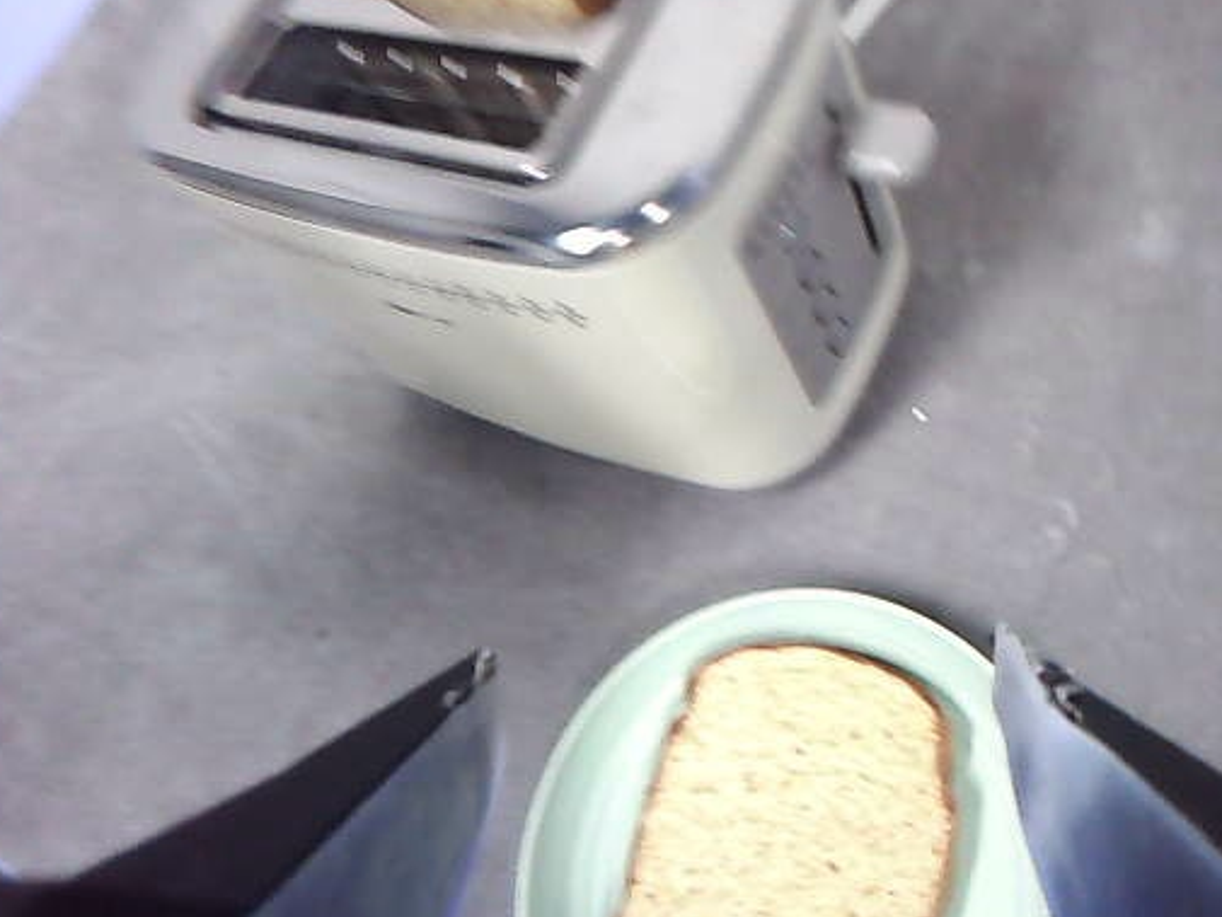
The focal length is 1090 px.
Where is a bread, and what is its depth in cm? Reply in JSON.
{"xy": [794, 840], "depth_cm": 38.3}
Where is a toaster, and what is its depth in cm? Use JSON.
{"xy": [611, 235], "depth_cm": 31.3}
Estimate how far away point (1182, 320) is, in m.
0.447
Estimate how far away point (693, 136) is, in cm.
31.6
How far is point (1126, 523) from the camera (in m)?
0.416
